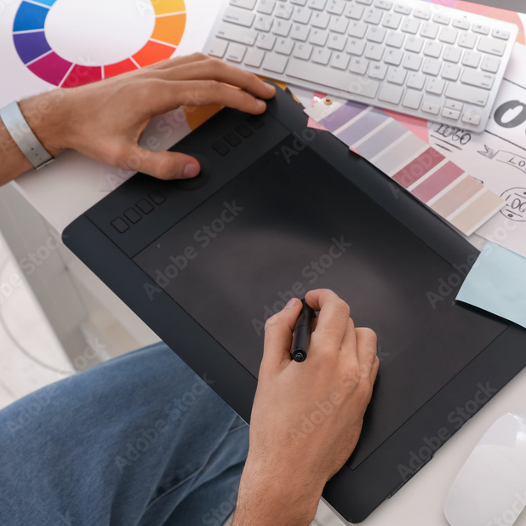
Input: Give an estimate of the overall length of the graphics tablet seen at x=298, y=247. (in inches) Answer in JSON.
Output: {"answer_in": 14.1}
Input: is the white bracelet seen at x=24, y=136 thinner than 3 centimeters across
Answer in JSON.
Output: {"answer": true}
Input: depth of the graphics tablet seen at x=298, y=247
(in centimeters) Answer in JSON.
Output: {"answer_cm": 76.9}
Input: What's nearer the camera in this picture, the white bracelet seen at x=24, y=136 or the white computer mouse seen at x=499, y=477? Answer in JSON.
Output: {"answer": "white computer mouse"}
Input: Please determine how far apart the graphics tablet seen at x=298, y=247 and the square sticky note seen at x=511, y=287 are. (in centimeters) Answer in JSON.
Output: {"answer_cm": 18.5}
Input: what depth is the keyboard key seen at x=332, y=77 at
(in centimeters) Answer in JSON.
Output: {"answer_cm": 84.2}
